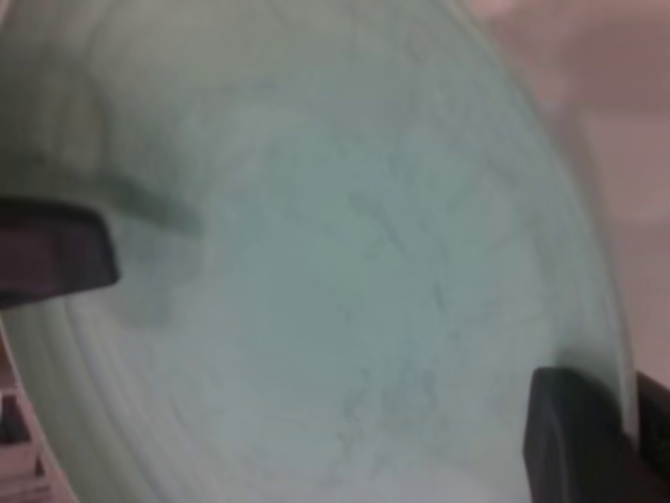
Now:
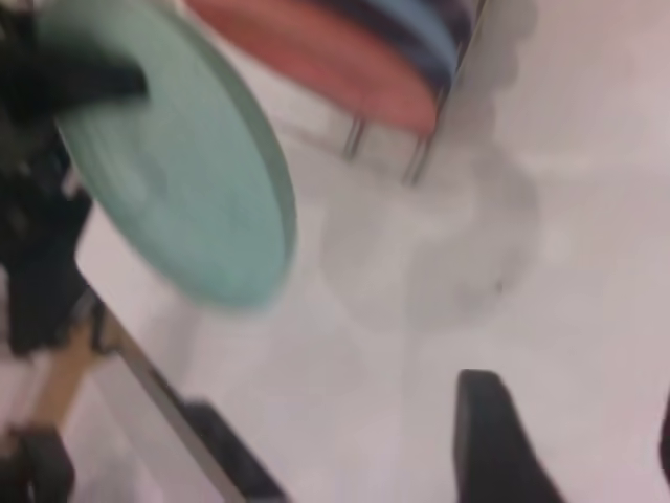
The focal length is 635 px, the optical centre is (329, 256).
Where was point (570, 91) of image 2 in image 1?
out of view
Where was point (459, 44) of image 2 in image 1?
out of view
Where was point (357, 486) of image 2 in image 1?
out of view
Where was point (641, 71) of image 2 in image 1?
out of view
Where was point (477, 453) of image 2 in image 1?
on the gripper
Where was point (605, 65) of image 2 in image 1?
out of view
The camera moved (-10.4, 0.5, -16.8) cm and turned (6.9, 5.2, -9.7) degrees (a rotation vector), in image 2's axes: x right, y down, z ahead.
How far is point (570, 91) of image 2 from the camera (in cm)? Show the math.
In image 1: out of view, so can't triangulate
Depth ~ 42.5 cm
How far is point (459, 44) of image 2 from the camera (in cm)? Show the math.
In image 1: out of view, so can't triangulate
Depth ~ 46.4 cm
